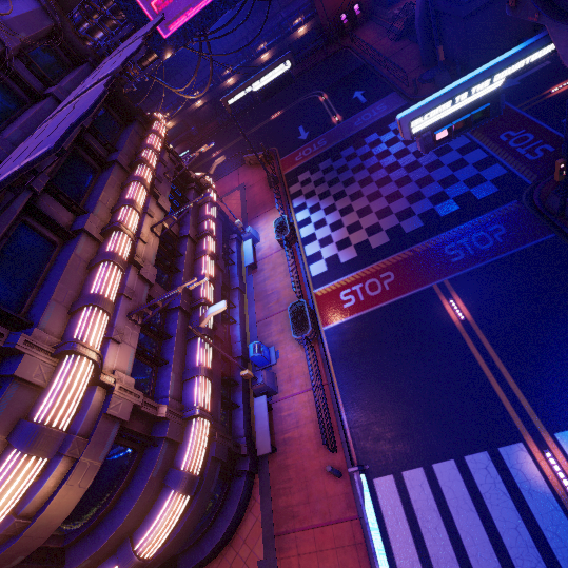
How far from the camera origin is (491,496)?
401 inches

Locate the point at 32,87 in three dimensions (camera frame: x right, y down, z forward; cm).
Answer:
(-903, -699, 1198)

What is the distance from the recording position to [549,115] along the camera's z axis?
59.9 feet

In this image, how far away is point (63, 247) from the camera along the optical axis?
1050 centimetres

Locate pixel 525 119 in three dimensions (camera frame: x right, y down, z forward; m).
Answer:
(12.94, -8.81, 18.90)

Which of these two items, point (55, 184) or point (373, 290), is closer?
point (55, 184)

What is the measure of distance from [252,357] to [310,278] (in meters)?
5.89

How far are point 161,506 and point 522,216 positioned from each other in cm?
1802

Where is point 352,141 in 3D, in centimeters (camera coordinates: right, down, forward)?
(513, -1072, 2609)

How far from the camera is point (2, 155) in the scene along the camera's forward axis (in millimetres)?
9216

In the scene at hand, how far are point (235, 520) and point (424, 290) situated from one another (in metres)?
12.3

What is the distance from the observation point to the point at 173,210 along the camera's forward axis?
62.0 feet

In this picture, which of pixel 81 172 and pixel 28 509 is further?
pixel 81 172

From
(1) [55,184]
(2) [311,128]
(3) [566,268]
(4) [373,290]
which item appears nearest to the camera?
(1) [55,184]

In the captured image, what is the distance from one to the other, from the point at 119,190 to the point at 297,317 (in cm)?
978

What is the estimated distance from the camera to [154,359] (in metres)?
11.9

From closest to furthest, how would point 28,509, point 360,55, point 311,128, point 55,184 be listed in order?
point 28,509
point 55,184
point 311,128
point 360,55

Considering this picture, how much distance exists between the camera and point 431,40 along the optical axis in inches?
1004

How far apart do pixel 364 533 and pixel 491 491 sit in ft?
13.7

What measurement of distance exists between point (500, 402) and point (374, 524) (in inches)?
231

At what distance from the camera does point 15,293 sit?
8713mm

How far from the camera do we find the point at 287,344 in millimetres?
17098

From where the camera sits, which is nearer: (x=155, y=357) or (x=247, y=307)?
(x=155, y=357)
